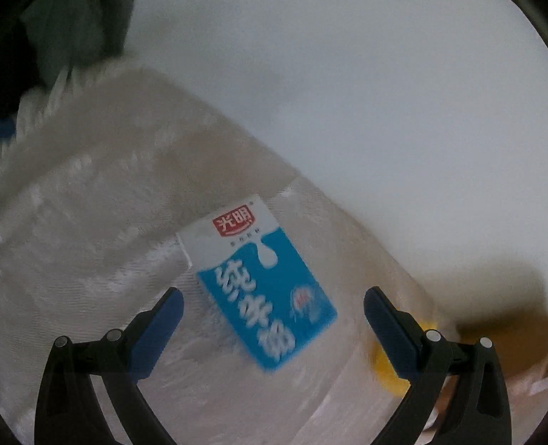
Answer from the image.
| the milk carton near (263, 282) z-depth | 121 millimetres |
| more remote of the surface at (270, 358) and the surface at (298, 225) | the surface at (298, 225) |
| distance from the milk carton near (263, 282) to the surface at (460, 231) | 187 millimetres |
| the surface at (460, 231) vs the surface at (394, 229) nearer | the surface at (460, 231) |
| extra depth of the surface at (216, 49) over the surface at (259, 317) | 63 millimetres |
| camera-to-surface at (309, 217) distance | 199 millimetres |
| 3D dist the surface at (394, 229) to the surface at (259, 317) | 168 millimetres |
